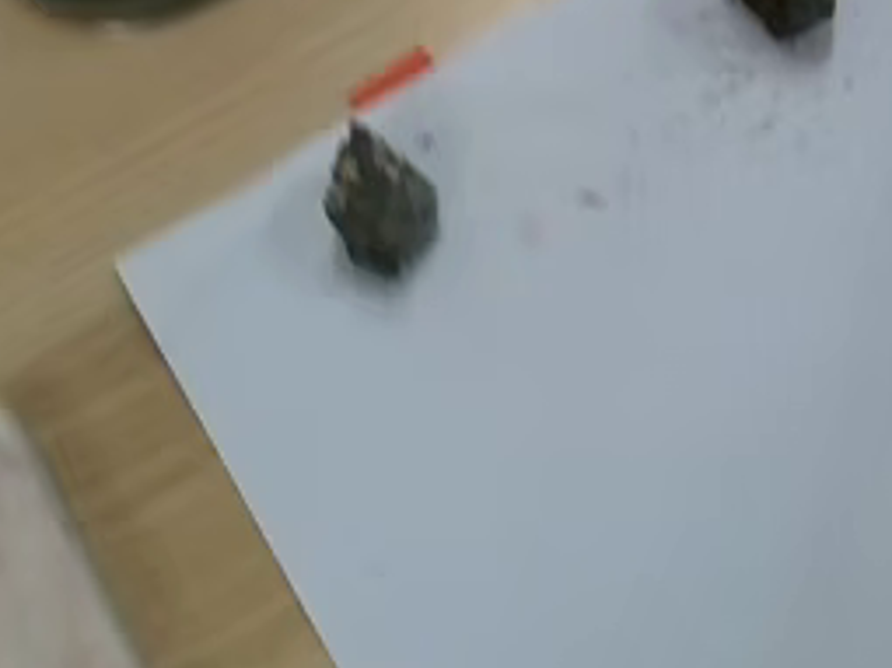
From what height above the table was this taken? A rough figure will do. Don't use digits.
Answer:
twenty-five centimetres
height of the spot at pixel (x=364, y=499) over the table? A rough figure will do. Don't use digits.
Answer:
zero centimetres
